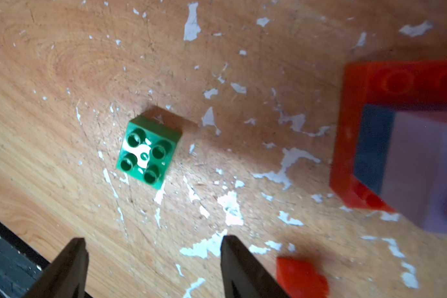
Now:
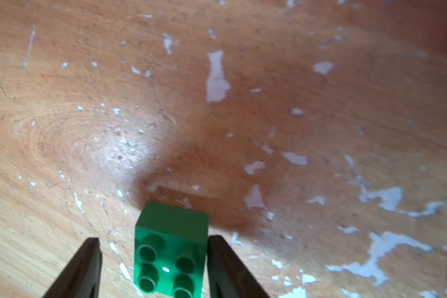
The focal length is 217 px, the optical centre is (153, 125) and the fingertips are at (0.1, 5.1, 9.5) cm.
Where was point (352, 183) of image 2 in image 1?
[274, 109]
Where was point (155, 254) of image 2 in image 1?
[138, 142]
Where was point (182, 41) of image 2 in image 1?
out of view
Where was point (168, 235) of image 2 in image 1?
[149, 132]
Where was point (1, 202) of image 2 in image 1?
[16, 112]
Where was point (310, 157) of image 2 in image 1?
[249, 88]
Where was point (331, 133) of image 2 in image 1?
[263, 70]
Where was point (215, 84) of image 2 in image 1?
[190, 27]
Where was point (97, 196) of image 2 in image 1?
[94, 110]
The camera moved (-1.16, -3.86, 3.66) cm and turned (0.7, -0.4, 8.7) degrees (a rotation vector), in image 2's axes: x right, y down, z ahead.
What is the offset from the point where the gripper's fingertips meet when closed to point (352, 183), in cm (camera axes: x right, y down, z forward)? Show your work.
Match in image 1: (274, 109)
Lens distortion: small
Corrected for the turn = (274, 109) rotated by (-0.7, 0.4, -8.7) degrees = (272, 93)
Parallax in y = 93 − 183 = -90 px
Pixels from centre = 93 − 125 = -32 px
Depth = (focal length × move down − pixels from centre × move ahead) ÷ parallax = (217 × (-3.86) − (-32) × 3.66) ÷ (-90) = (-837.62 − (-117.12)) ÷ (-90) = -720.5 ÷ (-90) = 8.0 cm
Right of the camera = (x − centre x) × depth ÷ focal length = (352 − 153) × 8.0 ÷ 217 = 7.3 cm
Down from the camera = (y − centre y) × depth ÷ focal length = (183 − 125) × 8.0 ÷ 217 = 2.1 cm
Offset = (right, down, depth) − fingertips = (7.3, 2.1, 8.0) − (0.1, 5.1, 9.5) = (7.2, -3.0, -1.5) cm
Would the fingertips close on that exact spot? no
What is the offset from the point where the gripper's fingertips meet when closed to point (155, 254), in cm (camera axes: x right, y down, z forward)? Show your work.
Match in image 1: (138, 142)
Lens distortion: small
Corrected for the turn = (138, 142) rotated by (-0.7, 0.4, -8.7) degrees = (142, 147)
Parallax in y = 147 − 254 = -107 px
Pixels from centre = 147 − 125 = 22 px
Depth = (focal length × move down − pixels from centre × move ahead) ÷ parallax = (217 × (-3.86) − 22 × 3.66) ÷ (-107) = (-837.62 − 80.52) ÷ (-107) = -918.14 ÷ (-107) = 8.6 cm
Right of the camera ≈ 0.1 cm
Down from the camera ≈ 4.8 cm
Offset = (right, down, depth) − fingertips = (0.1, 4.8, 8.6) − (0.1, 5.1, 9.5) = (0.0, -0.3, -0.9) cm
Would the fingertips close on that exact spot? yes
